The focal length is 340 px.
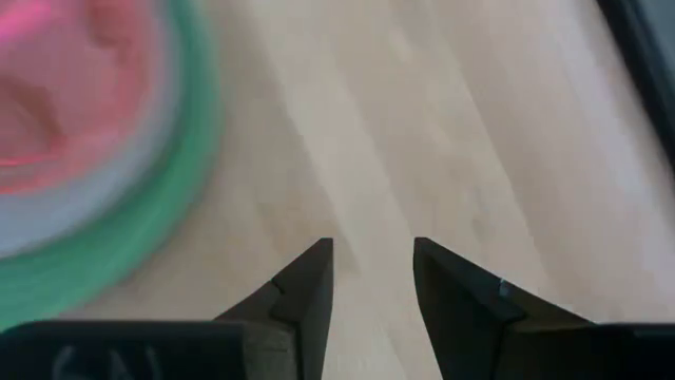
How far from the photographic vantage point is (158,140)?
0.570 feet

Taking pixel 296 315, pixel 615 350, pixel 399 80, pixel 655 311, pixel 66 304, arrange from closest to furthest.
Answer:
1. pixel 615 350
2. pixel 296 315
3. pixel 66 304
4. pixel 399 80
5. pixel 655 311

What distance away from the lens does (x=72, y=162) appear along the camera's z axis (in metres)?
0.174

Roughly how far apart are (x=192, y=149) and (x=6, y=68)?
10.2cm

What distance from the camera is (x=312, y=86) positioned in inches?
9.48

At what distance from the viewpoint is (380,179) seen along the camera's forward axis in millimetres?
247

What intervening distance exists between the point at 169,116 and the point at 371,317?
179mm

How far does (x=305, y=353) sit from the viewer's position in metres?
0.064

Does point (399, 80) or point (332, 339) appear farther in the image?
point (399, 80)

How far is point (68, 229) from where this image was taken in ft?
0.518

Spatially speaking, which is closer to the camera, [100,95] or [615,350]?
[615,350]

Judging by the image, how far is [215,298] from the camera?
215 millimetres

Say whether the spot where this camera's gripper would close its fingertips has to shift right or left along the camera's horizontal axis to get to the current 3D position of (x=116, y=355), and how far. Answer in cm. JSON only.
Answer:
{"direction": "left", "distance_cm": 3.4}

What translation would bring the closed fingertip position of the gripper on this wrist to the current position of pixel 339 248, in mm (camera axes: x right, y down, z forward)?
(-11, 20, 127)

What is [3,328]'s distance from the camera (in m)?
0.148

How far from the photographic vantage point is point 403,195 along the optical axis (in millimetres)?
250

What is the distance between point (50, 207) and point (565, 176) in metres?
0.352

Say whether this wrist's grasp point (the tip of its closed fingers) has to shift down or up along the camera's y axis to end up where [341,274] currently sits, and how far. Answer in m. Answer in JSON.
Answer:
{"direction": "down", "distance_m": 0.038}

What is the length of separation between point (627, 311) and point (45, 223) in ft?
1.357

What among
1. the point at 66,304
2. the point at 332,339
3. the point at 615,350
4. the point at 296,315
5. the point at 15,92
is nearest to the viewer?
the point at 615,350

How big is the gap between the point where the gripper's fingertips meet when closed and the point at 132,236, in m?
0.128

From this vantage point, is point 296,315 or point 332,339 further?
point 332,339

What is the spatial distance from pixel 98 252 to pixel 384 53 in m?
0.222

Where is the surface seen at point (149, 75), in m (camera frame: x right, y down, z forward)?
(-0.103, -0.064, 0.184)

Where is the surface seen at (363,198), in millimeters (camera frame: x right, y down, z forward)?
(17, 4, 243)

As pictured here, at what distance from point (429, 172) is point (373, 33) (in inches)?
4.43

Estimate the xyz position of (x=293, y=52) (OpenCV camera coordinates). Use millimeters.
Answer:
(-32, -99, 240)
